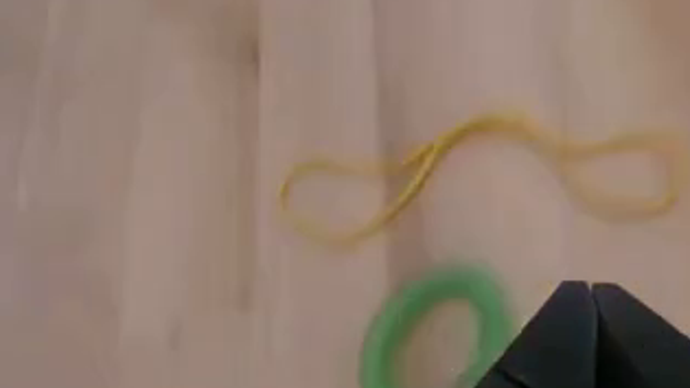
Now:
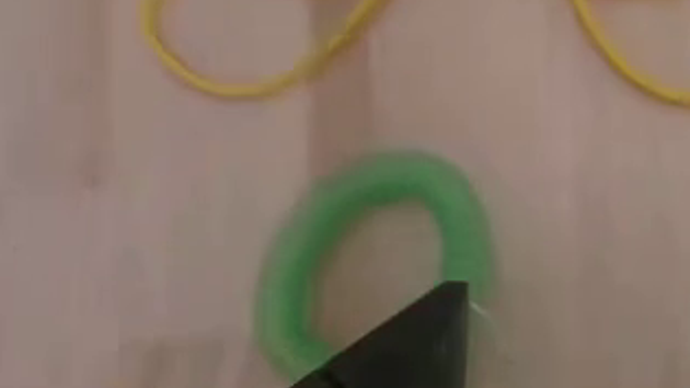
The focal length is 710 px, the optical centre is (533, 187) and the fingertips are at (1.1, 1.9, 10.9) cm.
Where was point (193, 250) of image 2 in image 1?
[314, 343]
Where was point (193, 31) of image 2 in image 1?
[307, 205]
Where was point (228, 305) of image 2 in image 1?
[339, 377]
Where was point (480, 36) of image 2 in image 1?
[494, 187]
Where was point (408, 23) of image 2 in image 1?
[447, 185]
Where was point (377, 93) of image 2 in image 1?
[430, 230]
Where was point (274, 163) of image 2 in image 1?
[365, 282]
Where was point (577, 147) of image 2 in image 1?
[563, 252]
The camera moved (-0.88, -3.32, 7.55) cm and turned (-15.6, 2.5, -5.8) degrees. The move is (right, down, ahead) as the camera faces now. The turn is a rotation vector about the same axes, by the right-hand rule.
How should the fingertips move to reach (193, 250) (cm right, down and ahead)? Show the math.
In image 1: (314, 343)
Lens distortion: small
Corrected for the turn = (314, 343) rotated by (15.6, -2.5, 5.8) degrees = (279, 124)
Disparity in y = 124 - 250 = -126 px
Pixels from centre = 124 - 187 = -63 px
Depth = (focal length * move down - pixels from centre * move ahead) / disparity = (710 * (-3.32) - (-63) * 7.55) / (-126) = (-2357.2 - (-475.65)) / (-126) = -1881.55 / (-126) = 14.9 cm
Right of the camera = (x - centre x) * depth / focal length = (193 - 533) * 14.9 / 710 = -7.1 cm
Down from the camera = (y - centre y) * depth / focal length = (250 - 187) * 14.9 / 710 = 1.3 cm
Offset = (right, down, depth) - fingertips = (-7.1, 1.3, 14.9) - (1.1, 1.9, 10.9) = (-8.2, -0.6, 4.0) cm
Between the fingers? no
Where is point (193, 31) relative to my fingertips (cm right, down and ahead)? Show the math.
In image 1: (307, 205)
Lens distortion: small
Corrected for the turn = (307, 205) rotated by (15.6, -2.5, 5.8) degrees = (273, -19)
Disparity in x = 273 - 193 = 80 px
Pixels from centre = 273 - 533 = -260 px
Depth = (focal length * move right - pixels from centre * move ahead) / disparity = (710 * (-0.88) - (-260) * 7.55) / 80 = (-624.8 - (-1963)) / 80 = 1338.2 / 80 = 16.7 cm
Right of the camera = (x - centre x) * depth / focal length = (193 - 533) * 16.7 / 710 = -8.0 cm
Down from the camera = (y - centre y) * depth / focal length = (31 - 187) * 16.7 / 710 = -3.7 cm
Offset = (right, down, depth) - fingertips = (-8.0, -3.7, 16.7) - (1.1, 1.9, 10.9) = (-9.1, -5.6, 5.8) cm
Between the fingers? no
